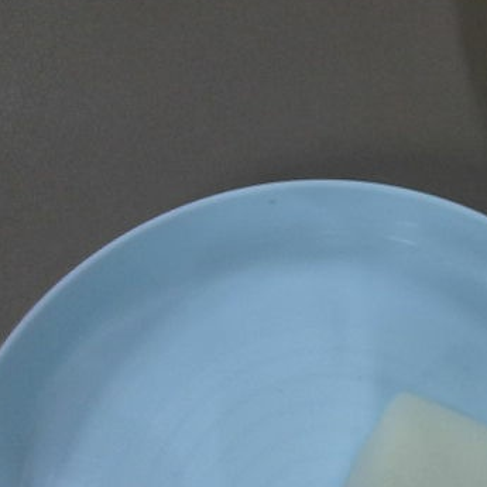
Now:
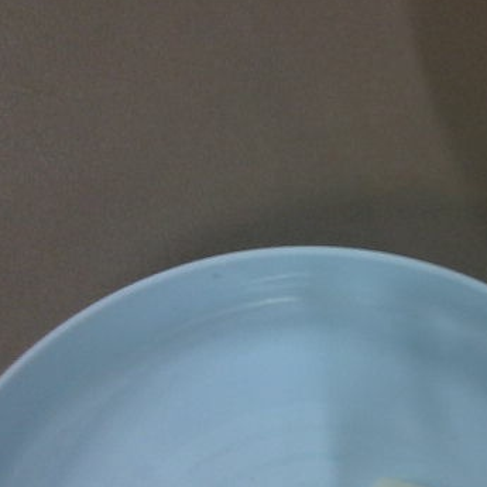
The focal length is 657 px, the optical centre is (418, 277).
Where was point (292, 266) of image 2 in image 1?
[343, 200]
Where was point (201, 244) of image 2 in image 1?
[254, 183]
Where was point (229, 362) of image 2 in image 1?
[272, 287]
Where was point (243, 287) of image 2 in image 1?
[296, 216]
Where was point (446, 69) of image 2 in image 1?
[483, 52]
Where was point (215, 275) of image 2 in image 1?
[274, 202]
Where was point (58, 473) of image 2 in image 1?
[105, 375]
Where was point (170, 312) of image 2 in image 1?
[228, 234]
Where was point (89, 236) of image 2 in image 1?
[153, 167]
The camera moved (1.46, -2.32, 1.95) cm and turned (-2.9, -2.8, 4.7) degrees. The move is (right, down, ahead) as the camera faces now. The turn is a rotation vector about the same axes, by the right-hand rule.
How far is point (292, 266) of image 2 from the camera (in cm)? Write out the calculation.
In image 1: (343, 200)
Lens distortion: small
Without the rotation = (343, 200) rotated by (2.9, 2.8, -4.7) degrees = (368, 172)
Disparity in y = 172 − 266 = -94 px
Pixels from centre = 172 − 277 = -105 px
Depth = (focal length × move down − pixels from centre × move ahead) ÷ disparity = (657 × (-2.32) − (-105) × 1.95) ÷ (-94) = (-1524.24 − (-204.75)) ÷ (-94) = -1319.49 ÷ (-94) = 14.0 cm
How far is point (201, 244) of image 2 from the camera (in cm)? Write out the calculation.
In image 1: (254, 183)
Lens distortion: small
Without the rotation = (254, 183) rotated by (2.9, 2.8, -4.7) degrees = (278, 163)
Disparity in y = 163 − 244 = -81 px
Pixels from centre = 163 − 277 = -114 px
Depth = (focal length × move down − pixels from centre × move ahead) ÷ disparity = (657 × (-2.32) − (-114) × 1.95) ÷ (-81) = (-1524.24 − (-222.3)) ÷ (-81) = -1301.94 ÷ (-81) = 16.1 cm
